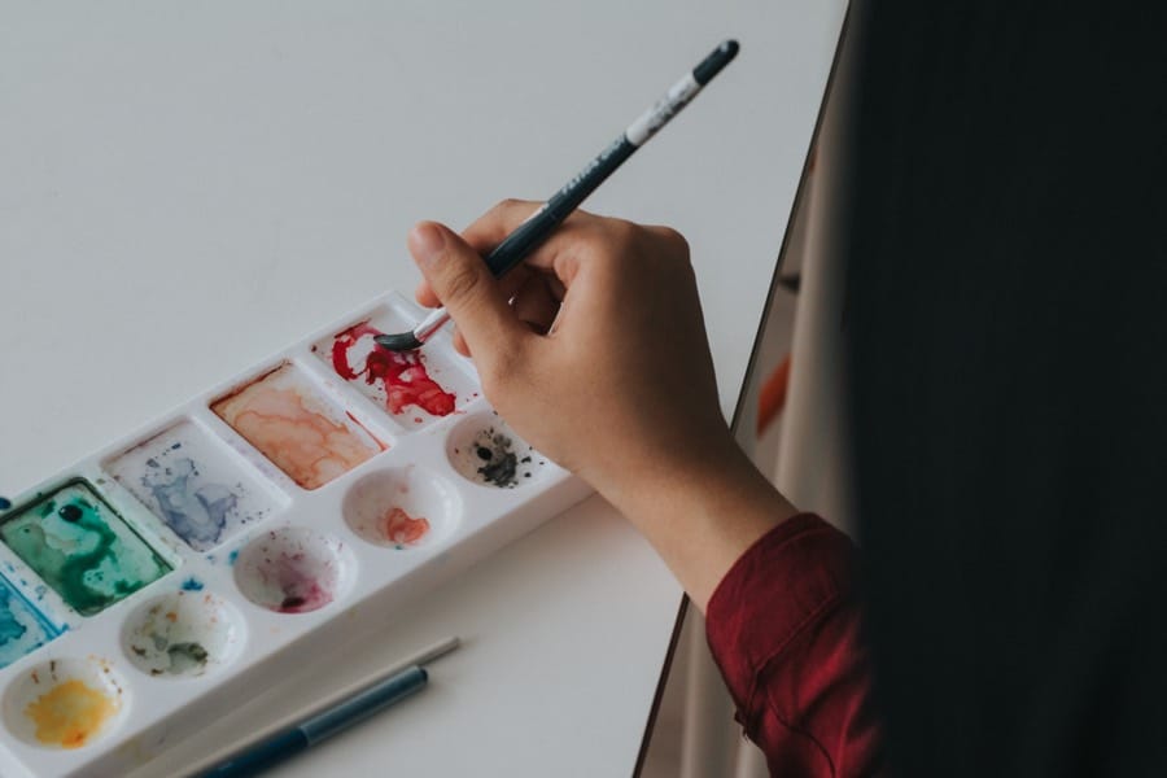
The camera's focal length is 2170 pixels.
| depth reading for the paintbrush at x=578, y=188 | 76.6 cm. |
| viewer distance to the red shirt cuff | 72.9 cm. |
| range the red shirt cuff at x=776, y=599 to the paintbrush at x=578, y=188 | 16.1 cm. |
| camera depth of the rectangular paint well at x=192, y=485 | 76.5 cm. |
| estimated depth of point x=272, y=123 | 92.6 cm. |
